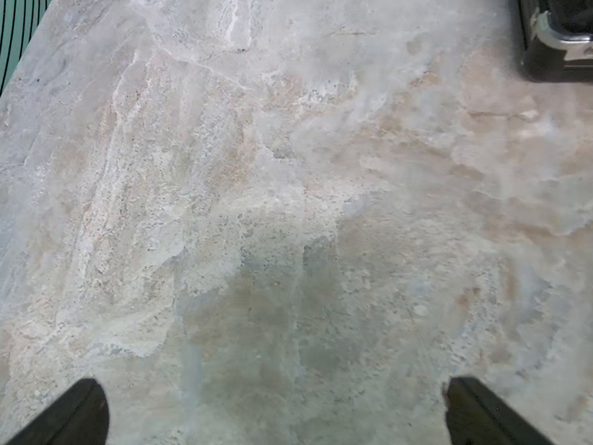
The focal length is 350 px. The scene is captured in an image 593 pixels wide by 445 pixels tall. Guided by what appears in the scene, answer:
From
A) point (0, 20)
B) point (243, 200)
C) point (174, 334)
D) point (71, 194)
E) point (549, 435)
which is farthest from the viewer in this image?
point (0, 20)

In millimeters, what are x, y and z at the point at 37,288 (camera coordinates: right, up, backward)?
(-156, -37, -207)

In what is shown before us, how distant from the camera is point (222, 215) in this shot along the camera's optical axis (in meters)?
0.206

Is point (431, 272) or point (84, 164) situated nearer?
point (431, 272)

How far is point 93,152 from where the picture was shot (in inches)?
9.54

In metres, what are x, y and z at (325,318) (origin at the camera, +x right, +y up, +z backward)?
(0.014, -0.042, -0.175)

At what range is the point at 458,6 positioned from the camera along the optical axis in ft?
0.782

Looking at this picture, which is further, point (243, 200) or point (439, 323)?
point (243, 200)

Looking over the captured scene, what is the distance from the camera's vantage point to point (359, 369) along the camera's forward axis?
0.542 ft

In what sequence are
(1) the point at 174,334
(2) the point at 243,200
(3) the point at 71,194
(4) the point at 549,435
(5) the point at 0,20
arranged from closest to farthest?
(4) the point at 549,435
(1) the point at 174,334
(2) the point at 243,200
(3) the point at 71,194
(5) the point at 0,20

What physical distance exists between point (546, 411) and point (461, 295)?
4.8cm

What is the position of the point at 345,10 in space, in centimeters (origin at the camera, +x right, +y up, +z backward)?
(3.6, 14.9, -25.5)

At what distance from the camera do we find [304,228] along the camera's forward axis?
0.194 m

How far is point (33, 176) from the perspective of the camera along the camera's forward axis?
24.3 centimetres

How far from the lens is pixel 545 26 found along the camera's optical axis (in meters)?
0.179

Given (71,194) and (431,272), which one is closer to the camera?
(431,272)

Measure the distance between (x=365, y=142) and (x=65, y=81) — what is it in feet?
0.842

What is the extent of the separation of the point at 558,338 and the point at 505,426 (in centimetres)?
10.3

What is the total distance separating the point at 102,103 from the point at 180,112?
71 millimetres

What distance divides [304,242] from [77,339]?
0.436 ft

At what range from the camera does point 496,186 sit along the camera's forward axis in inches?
7.36

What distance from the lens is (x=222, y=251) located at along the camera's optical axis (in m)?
0.197
